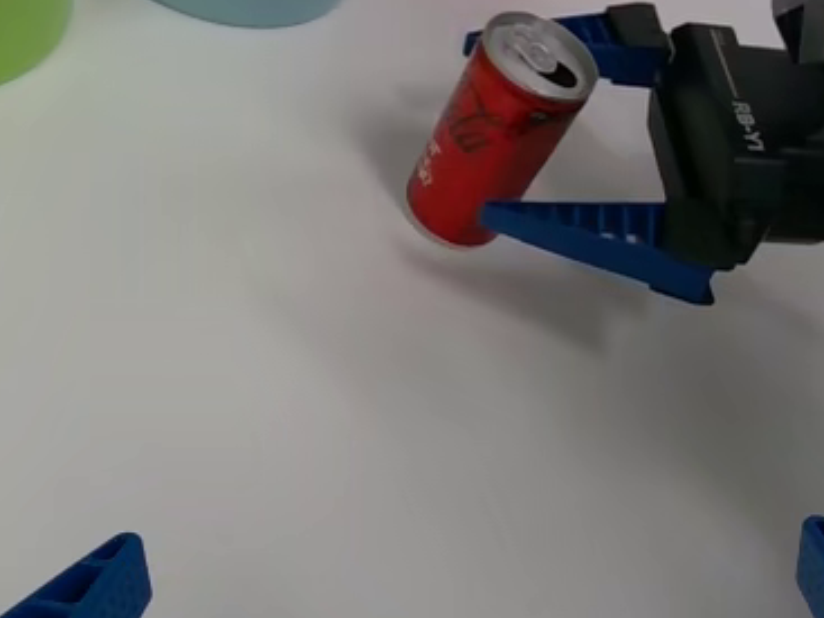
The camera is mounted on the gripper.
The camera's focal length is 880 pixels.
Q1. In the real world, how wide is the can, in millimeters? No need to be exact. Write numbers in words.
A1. forty-eight millimetres

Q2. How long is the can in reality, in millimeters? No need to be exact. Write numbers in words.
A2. one hundred eleven millimetres

